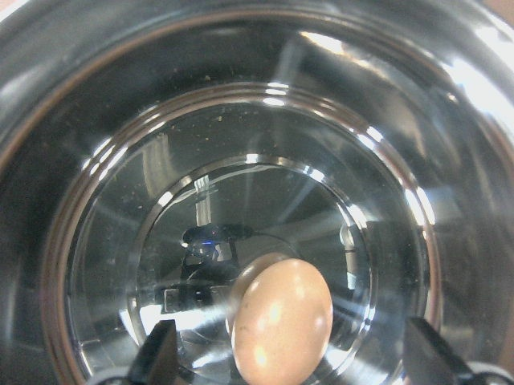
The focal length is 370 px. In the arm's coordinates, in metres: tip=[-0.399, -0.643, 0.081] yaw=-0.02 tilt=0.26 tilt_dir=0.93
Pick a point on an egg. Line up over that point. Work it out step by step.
Egg: pixel (283, 321)
Going straight down, the gripper lands at: (286, 325)
Offset right in the picture: about -0.002 m
Offset up in the picture: about 0.002 m
Picture right, in the arm's axes = (cos(yaw), sin(yaw)) = (cos(-0.02), sin(-0.02)) = (1.000, -0.020)
Picture up, in the arm's axes = (-sin(yaw), cos(yaw)) = (0.020, 1.000)
Move = offset right * picture right + offset up * picture up = -0.002 * (1.000, -0.020) + 0.002 * (0.020, 1.000) = (-0.002, 0.002) m
Goal = tip + move = (-0.399, -0.643) + (-0.002, 0.002) = (-0.401, -0.641) m
Length of the move = sqrt((-0.002)^2 + 0.002^2) = 0.003 m
Lined up before moving (within 0.02 m)? 0.003 < 0.02, so yes
